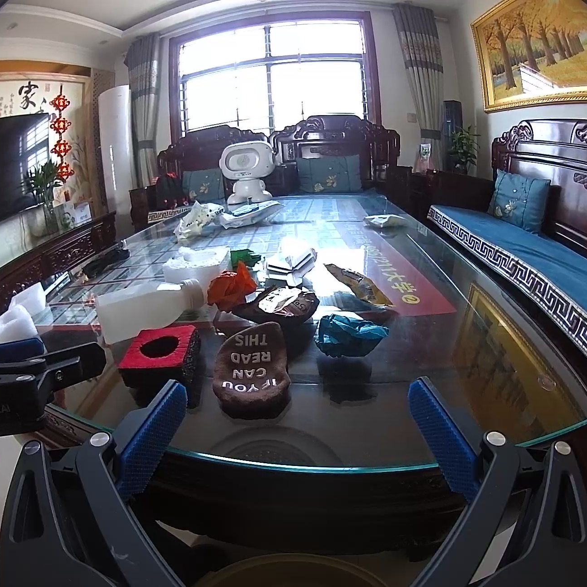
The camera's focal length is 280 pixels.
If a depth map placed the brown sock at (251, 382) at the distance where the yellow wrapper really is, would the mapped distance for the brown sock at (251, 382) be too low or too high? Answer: Too high
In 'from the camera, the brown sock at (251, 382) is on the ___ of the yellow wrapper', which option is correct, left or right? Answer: Left
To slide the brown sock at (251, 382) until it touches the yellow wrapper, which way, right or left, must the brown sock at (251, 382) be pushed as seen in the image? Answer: Right
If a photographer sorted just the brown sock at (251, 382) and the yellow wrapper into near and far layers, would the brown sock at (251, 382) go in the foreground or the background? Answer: The foreground
